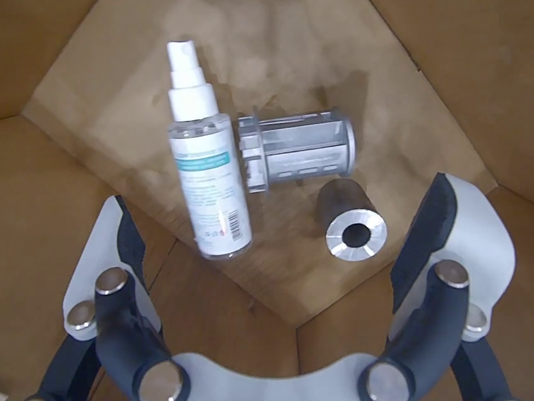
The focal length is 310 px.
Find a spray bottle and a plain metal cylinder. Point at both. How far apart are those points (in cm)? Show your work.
Spray bottle: at (200, 133), depth ≈ 17.7 cm
Plain metal cylinder: at (349, 219), depth ≈ 18.2 cm
Offset in the image plane ≈ 10.0 cm
Depth offset = 18.2 − 17.7 = 0.5 cm
Distance = √(offset in the image plane² + depth offset²) = √(10.0² + 0.5²) = 10.0 cm
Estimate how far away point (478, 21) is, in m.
0.112
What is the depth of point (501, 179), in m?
0.220
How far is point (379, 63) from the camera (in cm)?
20.3
